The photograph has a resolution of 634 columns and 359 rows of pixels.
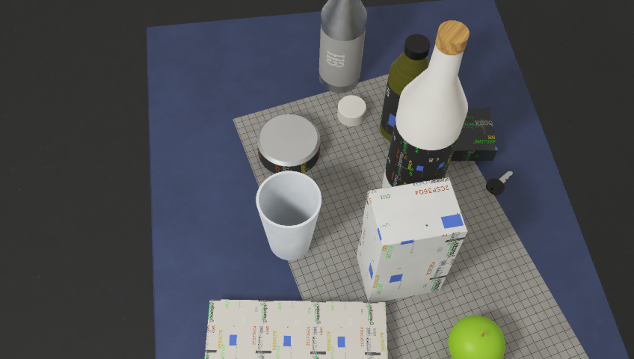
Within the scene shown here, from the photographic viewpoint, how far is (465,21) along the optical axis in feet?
3.551

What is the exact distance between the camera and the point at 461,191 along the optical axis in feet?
3.033

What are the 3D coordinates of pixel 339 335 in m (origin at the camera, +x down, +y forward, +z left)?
(0.179, 0.793, -0.025)

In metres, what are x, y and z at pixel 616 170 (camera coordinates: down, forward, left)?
(-0.025, 1.843, -0.800)

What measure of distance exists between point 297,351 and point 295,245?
0.122 meters

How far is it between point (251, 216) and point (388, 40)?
0.364 m

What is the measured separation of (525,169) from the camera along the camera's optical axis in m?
0.945

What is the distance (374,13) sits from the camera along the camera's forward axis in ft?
3.566

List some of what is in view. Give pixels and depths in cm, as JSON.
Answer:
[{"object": "bottle", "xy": [430, 114], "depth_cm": 73.5}, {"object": "can", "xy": [288, 143], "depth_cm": 91.5}, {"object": "cup", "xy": [288, 209], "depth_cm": 86.1}, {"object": "cylinder", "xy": [351, 111], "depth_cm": 96.0}]

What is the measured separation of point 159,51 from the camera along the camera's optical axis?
3.403ft

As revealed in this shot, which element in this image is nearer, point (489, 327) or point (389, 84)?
point (489, 327)

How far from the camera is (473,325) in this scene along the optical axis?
2.529 ft

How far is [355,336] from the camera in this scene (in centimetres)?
79.3

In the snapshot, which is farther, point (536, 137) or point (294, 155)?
point (536, 137)

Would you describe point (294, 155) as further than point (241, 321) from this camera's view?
Yes

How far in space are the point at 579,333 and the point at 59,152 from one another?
1440mm

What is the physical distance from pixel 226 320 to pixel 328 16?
40.4 centimetres

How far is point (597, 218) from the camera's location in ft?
5.800
